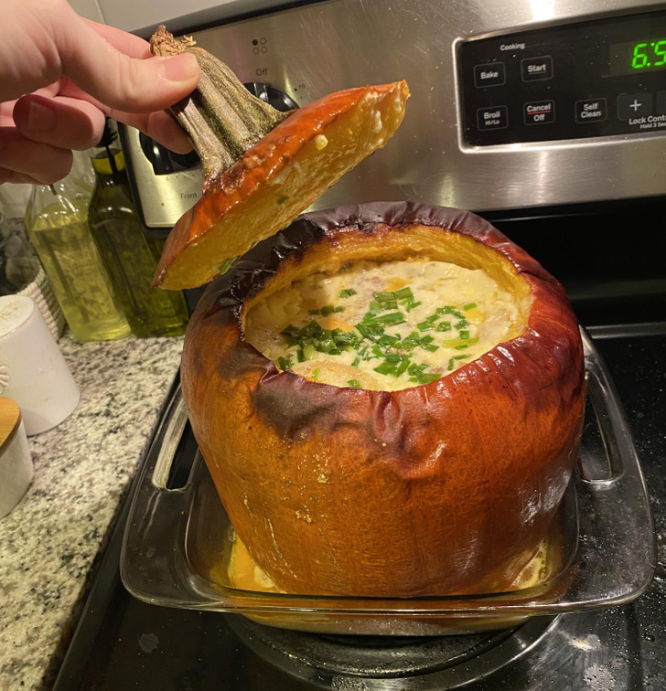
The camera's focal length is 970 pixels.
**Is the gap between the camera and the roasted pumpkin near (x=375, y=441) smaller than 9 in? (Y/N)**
N

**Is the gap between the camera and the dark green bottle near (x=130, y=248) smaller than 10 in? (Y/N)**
N

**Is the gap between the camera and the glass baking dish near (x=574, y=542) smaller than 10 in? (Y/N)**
N

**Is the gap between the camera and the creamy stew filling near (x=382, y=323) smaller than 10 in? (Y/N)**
N

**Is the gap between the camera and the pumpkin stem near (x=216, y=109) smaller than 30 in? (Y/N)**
Y

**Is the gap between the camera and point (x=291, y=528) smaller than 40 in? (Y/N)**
Y

